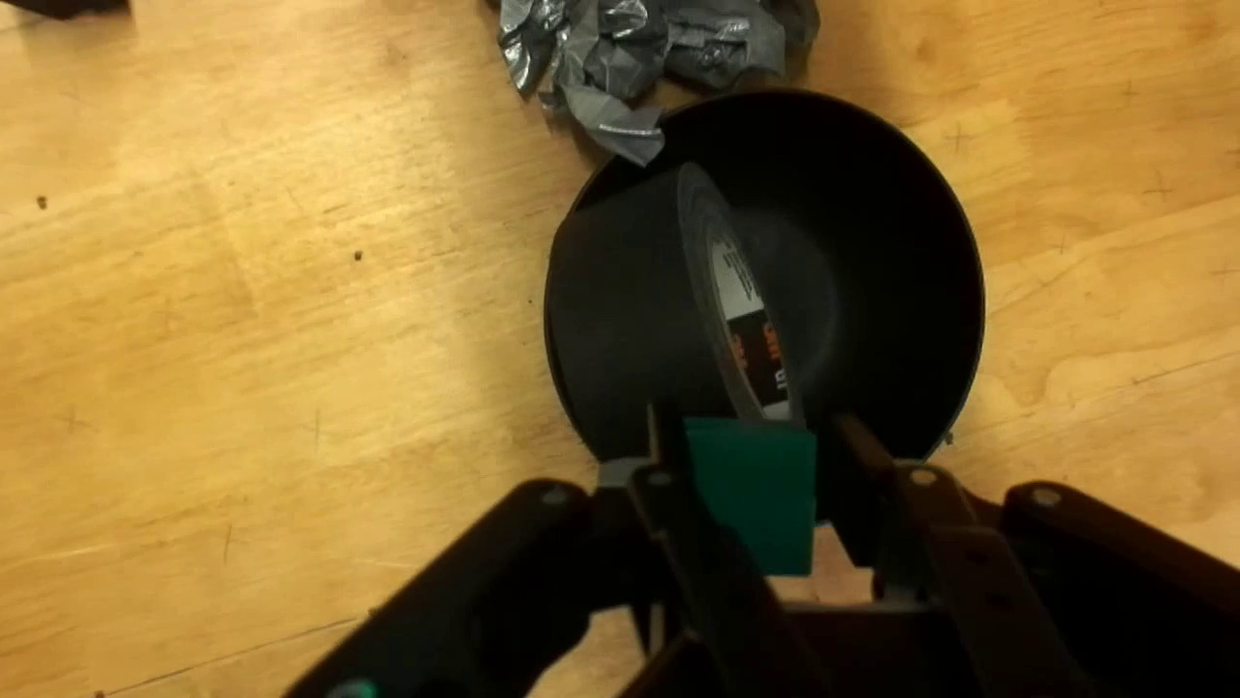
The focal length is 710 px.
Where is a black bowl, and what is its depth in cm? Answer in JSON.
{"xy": [863, 255], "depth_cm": 33.0}
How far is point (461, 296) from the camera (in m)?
0.337
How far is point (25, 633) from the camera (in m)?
0.336
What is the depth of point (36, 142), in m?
0.324
